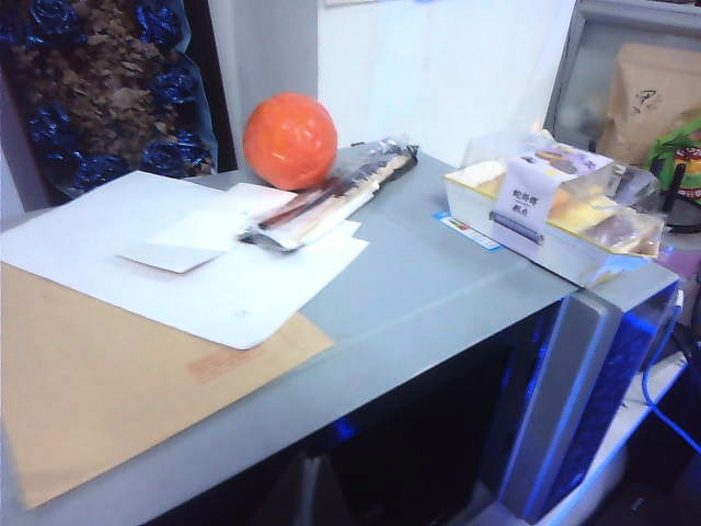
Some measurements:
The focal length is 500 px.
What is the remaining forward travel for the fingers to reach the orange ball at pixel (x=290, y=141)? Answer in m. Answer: 0.302 meters
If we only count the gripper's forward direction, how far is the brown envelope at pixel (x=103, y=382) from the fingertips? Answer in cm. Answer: 10.9 centimeters
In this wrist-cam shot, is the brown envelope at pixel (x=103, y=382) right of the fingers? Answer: No
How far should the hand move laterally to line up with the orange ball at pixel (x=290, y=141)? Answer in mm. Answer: 45 millimeters to the left
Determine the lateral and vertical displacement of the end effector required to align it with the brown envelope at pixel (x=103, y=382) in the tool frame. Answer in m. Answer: 0.110 meters to the left, 0.080 meters down
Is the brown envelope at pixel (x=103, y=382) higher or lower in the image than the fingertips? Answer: Higher
